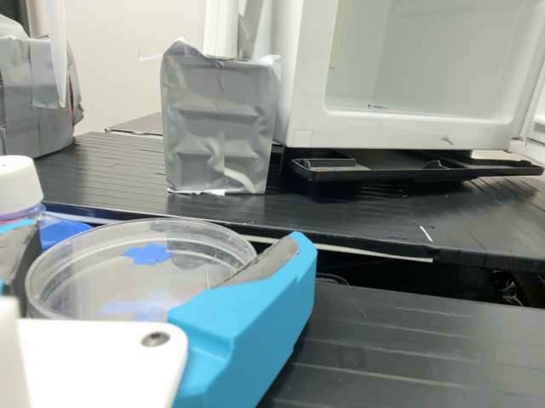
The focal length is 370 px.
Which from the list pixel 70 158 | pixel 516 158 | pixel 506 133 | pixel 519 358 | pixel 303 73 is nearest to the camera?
pixel 519 358

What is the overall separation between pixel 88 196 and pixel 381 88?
20.58 inches

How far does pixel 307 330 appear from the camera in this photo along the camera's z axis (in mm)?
157

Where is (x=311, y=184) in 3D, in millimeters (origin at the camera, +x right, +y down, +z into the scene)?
(36, -20, 374)

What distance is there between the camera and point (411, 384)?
0.445 feet

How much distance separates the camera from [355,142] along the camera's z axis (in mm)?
365

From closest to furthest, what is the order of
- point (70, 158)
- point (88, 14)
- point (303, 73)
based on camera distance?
point (303, 73) → point (70, 158) → point (88, 14)

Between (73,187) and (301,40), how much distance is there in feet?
0.747

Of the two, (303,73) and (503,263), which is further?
(303,73)

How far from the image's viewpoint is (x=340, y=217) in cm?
29.7

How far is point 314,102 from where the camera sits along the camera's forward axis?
1.091ft

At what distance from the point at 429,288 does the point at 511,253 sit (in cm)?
5.7

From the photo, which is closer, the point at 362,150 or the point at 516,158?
the point at 362,150

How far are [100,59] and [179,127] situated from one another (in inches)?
39.85

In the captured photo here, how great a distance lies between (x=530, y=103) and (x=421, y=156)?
140 mm

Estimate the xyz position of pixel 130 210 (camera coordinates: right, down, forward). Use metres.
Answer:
(-0.109, 0.005, 0.280)

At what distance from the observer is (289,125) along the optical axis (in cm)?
33.1

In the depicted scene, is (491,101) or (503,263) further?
(491,101)

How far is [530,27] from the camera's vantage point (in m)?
0.424

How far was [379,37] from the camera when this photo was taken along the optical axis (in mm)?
634

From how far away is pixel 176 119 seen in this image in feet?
0.985

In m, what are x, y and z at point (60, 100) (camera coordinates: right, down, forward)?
(-0.180, -0.087, 0.314)

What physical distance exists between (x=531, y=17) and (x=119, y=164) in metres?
0.484
